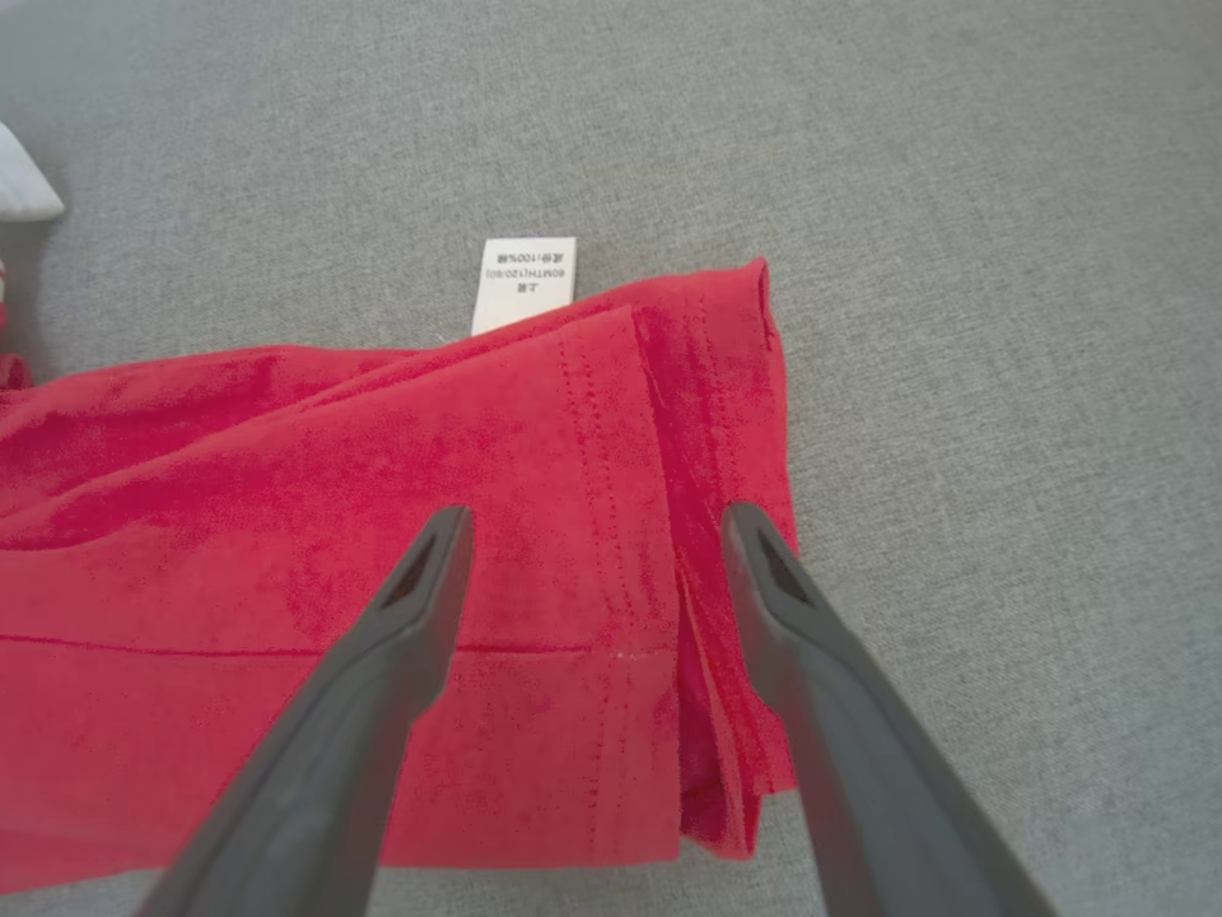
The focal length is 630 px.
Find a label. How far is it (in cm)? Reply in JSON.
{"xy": [525, 283], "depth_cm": 16.6}
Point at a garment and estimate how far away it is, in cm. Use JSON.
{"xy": [250, 510], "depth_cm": 15.4}
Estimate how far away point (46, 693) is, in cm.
14.2
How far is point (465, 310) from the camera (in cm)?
17.5
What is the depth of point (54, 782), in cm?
13.6
